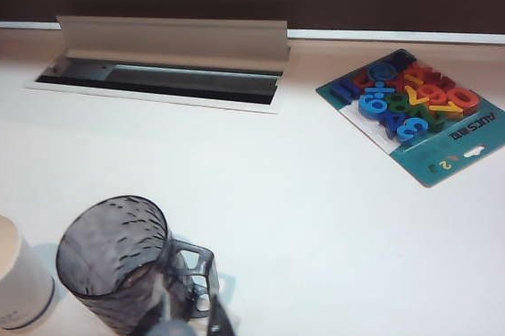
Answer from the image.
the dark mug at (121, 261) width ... 74mm
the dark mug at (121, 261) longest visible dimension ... 118mm
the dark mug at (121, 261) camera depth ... 342mm
